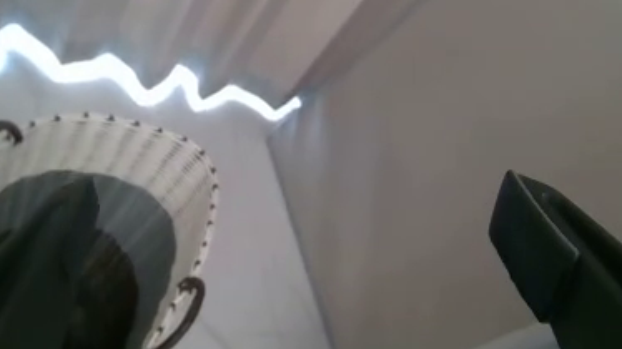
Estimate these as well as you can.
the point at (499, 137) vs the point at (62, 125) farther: The point at (499, 137).
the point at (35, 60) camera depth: 46.6 inches.
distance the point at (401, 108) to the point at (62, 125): 32.1 inches.
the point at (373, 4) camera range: 50.1 inches.
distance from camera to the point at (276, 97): 57.7 inches.
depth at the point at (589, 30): 40.7 inches.
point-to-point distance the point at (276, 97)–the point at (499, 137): 23.5 inches.
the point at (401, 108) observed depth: 51.5 inches.
